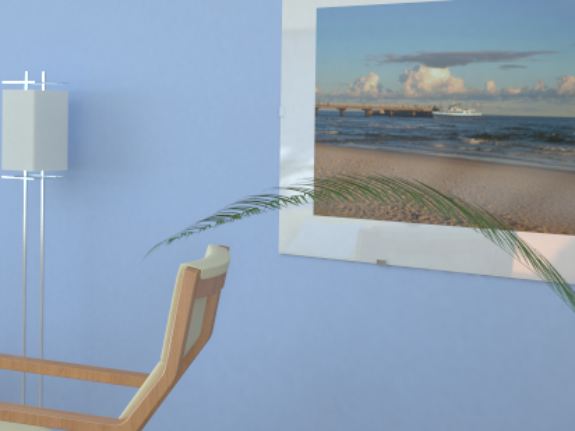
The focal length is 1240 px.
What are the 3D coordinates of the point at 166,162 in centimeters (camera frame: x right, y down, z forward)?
(-43, -19, 441)

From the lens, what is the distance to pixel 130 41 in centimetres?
447

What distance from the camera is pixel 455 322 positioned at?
379cm

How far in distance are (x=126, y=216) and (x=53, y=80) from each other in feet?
2.10

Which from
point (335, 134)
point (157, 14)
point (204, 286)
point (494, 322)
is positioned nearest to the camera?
point (204, 286)

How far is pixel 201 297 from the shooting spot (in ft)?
11.3

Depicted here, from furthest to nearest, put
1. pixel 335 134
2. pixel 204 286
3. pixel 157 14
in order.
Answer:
pixel 157 14, pixel 335 134, pixel 204 286

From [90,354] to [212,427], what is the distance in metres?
0.62

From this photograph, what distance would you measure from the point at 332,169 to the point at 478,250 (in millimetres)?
544

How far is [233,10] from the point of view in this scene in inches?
165

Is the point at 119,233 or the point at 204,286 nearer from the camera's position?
the point at 204,286

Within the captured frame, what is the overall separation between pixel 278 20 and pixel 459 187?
0.84 meters

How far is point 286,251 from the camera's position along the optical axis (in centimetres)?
412

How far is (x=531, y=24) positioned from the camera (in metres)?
3.59

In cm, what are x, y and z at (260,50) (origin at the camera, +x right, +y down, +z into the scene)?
(-9, -55, 414)

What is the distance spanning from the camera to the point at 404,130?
3842 millimetres

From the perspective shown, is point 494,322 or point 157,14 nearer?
point 494,322

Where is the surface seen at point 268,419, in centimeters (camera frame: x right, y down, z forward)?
(-7, 68, 421)

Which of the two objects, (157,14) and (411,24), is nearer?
(411,24)

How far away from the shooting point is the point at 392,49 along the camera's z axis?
12.6 feet

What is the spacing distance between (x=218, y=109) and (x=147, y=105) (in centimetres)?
33

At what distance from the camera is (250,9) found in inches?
164

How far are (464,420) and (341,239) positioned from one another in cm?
66
